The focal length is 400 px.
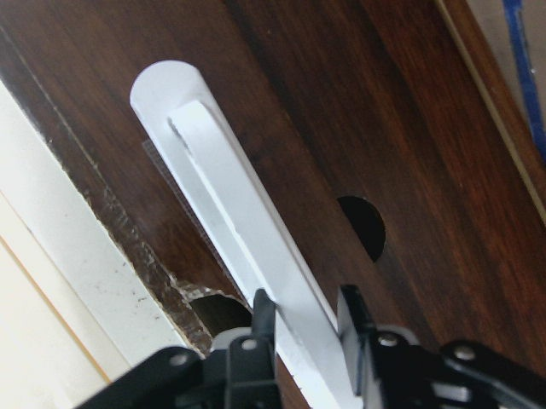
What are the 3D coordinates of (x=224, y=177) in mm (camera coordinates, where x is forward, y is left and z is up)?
(145, 20, 9)

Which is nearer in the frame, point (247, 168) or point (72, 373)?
point (247, 168)

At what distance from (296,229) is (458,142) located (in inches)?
3.72

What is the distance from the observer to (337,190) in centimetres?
19.6

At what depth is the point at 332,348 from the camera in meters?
0.150

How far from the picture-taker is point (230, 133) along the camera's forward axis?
156 mm

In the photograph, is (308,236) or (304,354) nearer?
(304,354)

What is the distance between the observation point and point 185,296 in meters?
0.186

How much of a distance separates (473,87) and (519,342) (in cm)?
14.2

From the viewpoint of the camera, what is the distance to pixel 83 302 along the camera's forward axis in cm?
18.3

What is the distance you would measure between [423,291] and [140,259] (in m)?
0.142

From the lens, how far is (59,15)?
0.554ft

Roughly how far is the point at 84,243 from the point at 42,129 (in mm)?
53

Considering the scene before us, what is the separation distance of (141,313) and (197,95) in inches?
4.13

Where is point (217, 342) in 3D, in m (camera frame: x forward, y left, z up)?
(0.118, 0.018, -0.041)

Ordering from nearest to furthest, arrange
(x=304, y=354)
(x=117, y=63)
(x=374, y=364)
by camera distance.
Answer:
1. (x=374, y=364)
2. (x=304, y=354)
3. (x=117, y=63)

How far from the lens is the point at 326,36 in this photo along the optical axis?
0.617ft

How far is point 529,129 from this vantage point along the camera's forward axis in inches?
8.25

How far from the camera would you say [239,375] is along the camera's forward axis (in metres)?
0.093

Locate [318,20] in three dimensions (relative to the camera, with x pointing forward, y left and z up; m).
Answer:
(0.187, -0.018, 0.086)

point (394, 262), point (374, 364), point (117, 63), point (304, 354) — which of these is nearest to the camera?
point (374, 364)

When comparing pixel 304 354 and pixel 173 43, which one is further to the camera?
pixel 173 43
